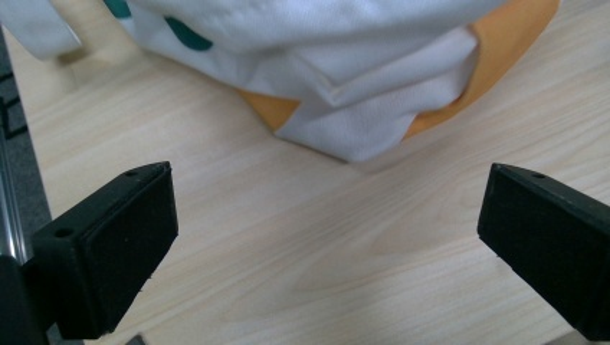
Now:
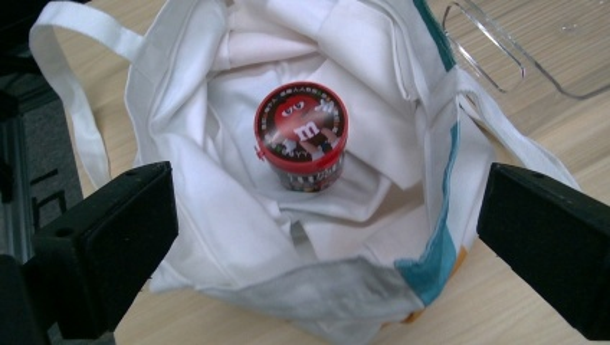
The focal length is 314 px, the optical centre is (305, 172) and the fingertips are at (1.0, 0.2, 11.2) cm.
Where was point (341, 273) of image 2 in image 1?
out of view
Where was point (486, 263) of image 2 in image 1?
[564, 63]
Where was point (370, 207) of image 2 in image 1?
out of view
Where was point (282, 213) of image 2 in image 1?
out of view
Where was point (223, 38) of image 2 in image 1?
out of view
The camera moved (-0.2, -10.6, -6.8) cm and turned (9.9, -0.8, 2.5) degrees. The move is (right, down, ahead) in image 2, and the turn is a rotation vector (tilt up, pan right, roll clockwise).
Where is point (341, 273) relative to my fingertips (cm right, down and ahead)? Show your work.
Same point in image 1: out of view, so can't triangulate
Depth by eye ~ 15.3 cm
Right of the camera = (x - centre x) * depth / focal length = (341 - 305) * 15.3 / 314 = 1.8 cm
Down from the camera = (y - centre y) * depth / focal length = (273 - 172) * 15.3 / 314 = 4.9 cm
From the fingertips = (right, down, depth) - fingertips = (1.8, 4.9, 15.3) - (1.0, 0.2, 11.2) = (0.8, 4.7, 4.1) cm
Between the fingers? no
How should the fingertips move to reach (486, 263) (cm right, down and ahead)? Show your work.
Same point in image 1: (564, 63)
Lens distortion: small
Corrected for the turn = (564, 63) rotated by (-9.9, 0.8, -2.5) degrees = (556, 109)
Shift in y = 109 - 263 = -154 px
Pixels from centre = 109 - 172 = -63 px
Depth = (focal length * move down - pixels from centre * move ahead) / shift = (314 * (-10.6) - (-63) * (-6.8)) / (-154) = (-3328.4 - 428.4) / (-154) = -3756.8 / (-154) = 24.4 cm
Right of the camera ~ 14.3 cm
Down from the camera ~ 7.2 cm
From the fingertips = (right, down, depth) - fingertips = (14.3, 7.2, 24.4) - (1.0, 0.2, 11.2) = (13.3, 7.0, 13.2) cm
Between the fingers? no
